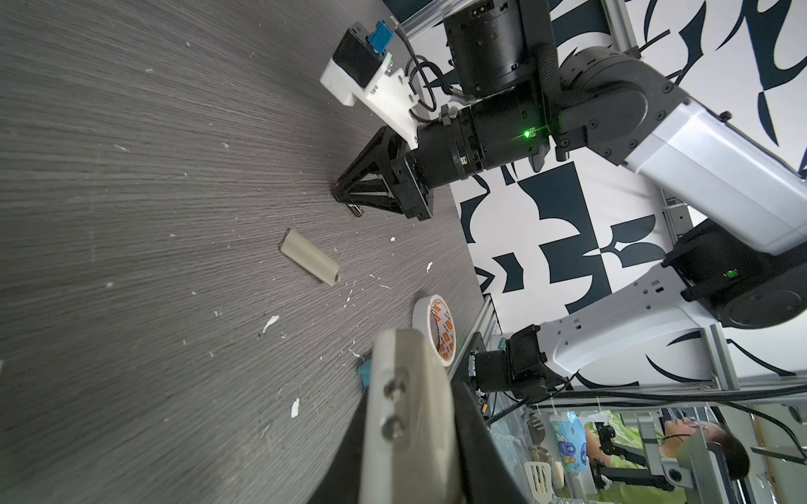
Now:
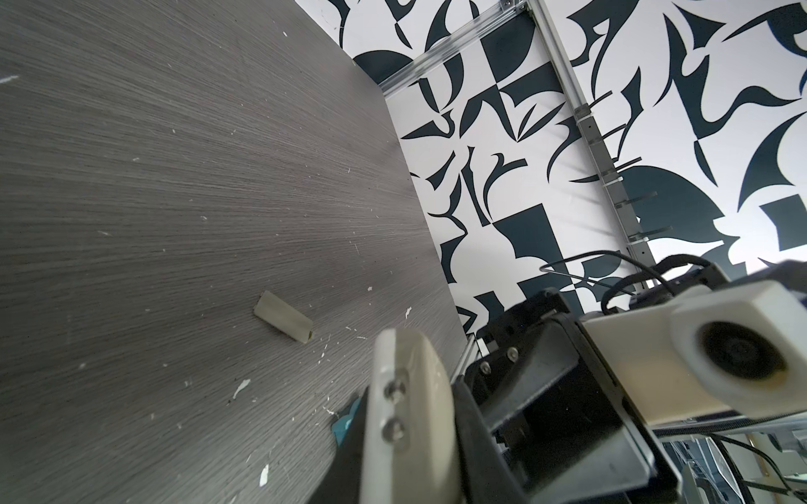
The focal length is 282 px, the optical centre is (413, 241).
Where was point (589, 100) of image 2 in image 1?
[640, 42]
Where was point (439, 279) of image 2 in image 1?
[458, 238]
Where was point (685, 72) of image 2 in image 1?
[761, 8]
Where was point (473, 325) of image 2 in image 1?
[490, 285]
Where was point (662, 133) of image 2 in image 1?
[722, 81]
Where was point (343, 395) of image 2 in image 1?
[368, 340]
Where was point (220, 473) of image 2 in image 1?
[253, 402]
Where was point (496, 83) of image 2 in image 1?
hidden
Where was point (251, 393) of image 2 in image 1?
[280, 329]
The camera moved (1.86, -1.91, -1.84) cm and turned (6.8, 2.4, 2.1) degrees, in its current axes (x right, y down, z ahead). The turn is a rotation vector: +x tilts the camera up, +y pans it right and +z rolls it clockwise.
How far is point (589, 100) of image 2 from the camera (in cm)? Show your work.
Match in image 1: (640, 42)
Lens distortion: small, but non-square pixels can throw off triangulation
Depth by eye ~ 68.1 cm
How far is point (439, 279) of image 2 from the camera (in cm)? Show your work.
Match in image 1: (458, 238)
Lens distortion: small
With the camera's turn undone = (458, 238) rotated by (-6.8, -2.4, -2.1) degrees = (447, 270)
Shift in y = 270 - 279 = -9 px, too small to triangulate
Depth by eye ~ 69.9 cm
